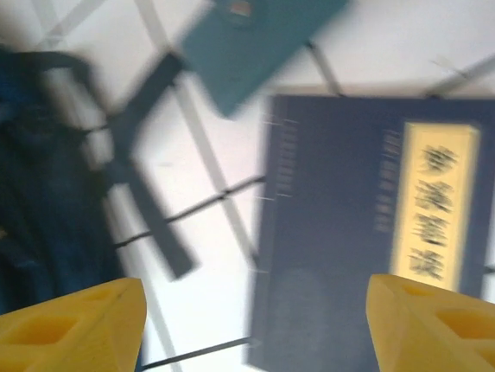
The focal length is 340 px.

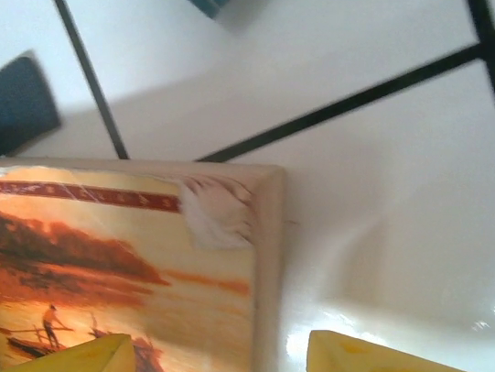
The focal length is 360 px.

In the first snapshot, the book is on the right.
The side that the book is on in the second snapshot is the left.
